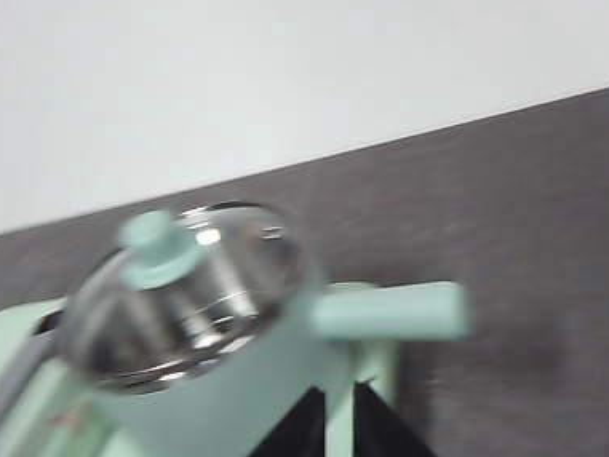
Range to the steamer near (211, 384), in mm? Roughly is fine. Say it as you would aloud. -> three hundred sixty-nine millimetres
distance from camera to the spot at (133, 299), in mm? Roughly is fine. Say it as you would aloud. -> four hundred thirty-three millimetres
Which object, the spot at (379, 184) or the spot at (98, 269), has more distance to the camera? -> the spot at (379, 184)
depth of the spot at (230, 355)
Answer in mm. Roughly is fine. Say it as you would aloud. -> three hundred sixty-six millimetres
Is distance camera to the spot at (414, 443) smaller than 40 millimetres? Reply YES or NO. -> NO
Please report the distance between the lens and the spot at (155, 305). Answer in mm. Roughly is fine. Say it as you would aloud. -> four hundred fifteen millimetres
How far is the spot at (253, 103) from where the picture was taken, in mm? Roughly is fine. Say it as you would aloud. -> eight hundred sixteen millimetres
